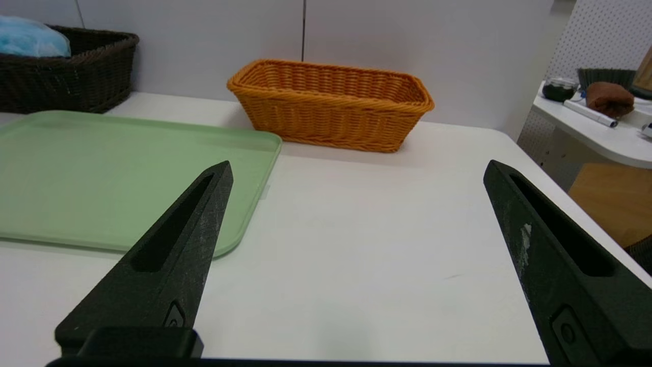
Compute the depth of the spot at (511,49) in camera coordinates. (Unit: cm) 56.6
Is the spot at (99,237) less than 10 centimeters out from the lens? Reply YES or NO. NO.
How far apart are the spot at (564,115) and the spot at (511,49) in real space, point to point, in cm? 30.2
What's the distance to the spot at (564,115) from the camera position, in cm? 75.2
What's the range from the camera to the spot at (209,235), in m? 0.096
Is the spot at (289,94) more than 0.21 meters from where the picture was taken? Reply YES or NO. YES.
